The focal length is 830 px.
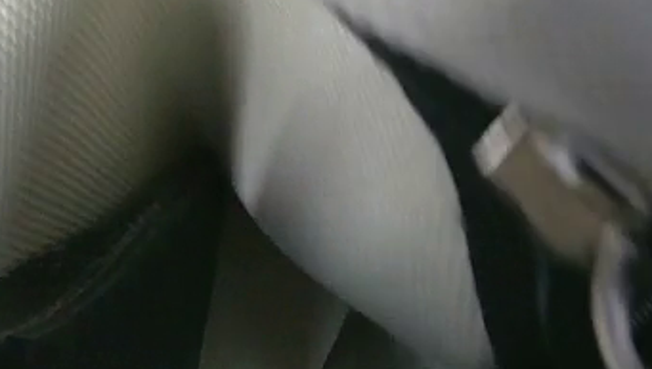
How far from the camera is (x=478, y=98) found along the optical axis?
0.282 feet

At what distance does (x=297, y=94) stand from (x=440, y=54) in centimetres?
2.5

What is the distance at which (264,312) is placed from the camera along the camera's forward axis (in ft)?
0.43

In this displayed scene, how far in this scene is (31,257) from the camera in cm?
10.1

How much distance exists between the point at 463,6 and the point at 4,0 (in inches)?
2.09

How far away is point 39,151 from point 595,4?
2.69 inches

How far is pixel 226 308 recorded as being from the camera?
0.431ft

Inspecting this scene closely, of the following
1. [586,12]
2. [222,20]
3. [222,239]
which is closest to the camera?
[586,12]

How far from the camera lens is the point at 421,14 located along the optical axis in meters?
0.08

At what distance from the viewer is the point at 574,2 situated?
0.08 metres

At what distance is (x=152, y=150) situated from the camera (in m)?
0.12

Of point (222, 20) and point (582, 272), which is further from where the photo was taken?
point (222, 20)

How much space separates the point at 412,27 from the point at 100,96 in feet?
0.15

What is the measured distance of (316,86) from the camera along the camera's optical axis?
0.331 feet

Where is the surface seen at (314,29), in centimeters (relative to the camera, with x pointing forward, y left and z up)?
(9.8, 0.1, 1.9)

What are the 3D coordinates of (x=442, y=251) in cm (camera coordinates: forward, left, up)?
(10.0, -1.4, -0.8)

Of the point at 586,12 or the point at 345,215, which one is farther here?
the point at 345,215

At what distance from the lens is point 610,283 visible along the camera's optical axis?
0.270 ft

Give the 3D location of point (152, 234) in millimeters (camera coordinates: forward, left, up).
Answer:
(105, 21, -6)

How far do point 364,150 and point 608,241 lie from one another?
31mm

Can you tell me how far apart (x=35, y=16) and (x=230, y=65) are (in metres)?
0.03

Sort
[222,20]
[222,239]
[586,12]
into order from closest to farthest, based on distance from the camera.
[586,12]
[222,20]
[222,239]

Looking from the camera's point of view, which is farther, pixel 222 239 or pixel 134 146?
pixel 222 239
